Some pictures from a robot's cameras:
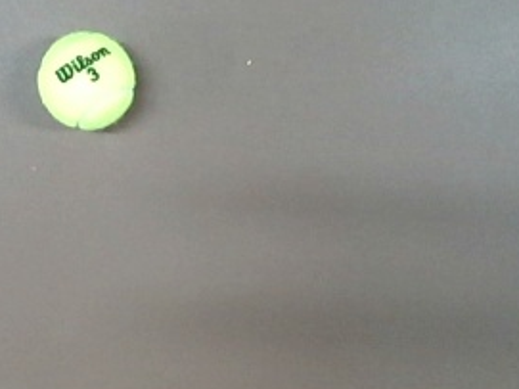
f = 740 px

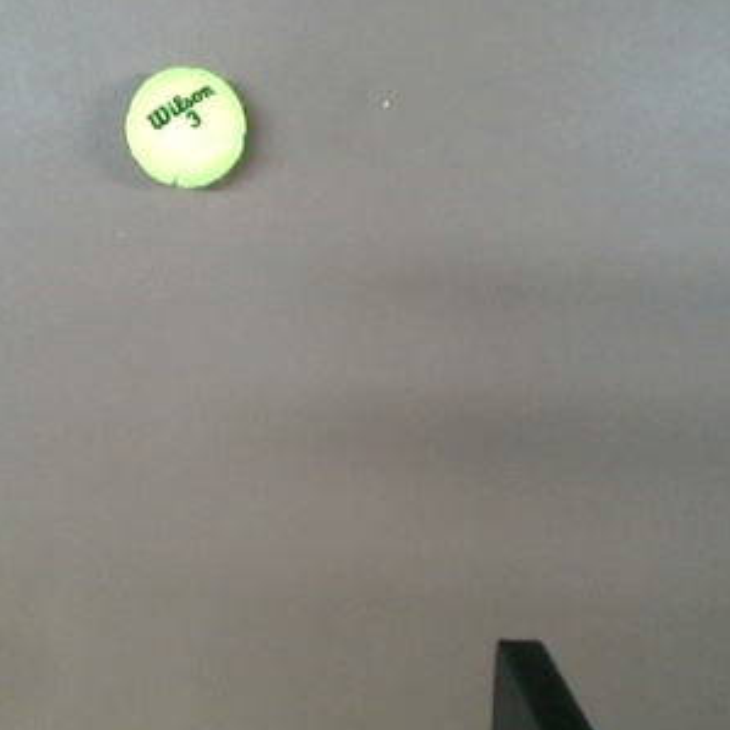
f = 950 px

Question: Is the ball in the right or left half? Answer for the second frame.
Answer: Left

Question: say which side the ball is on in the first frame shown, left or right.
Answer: Left

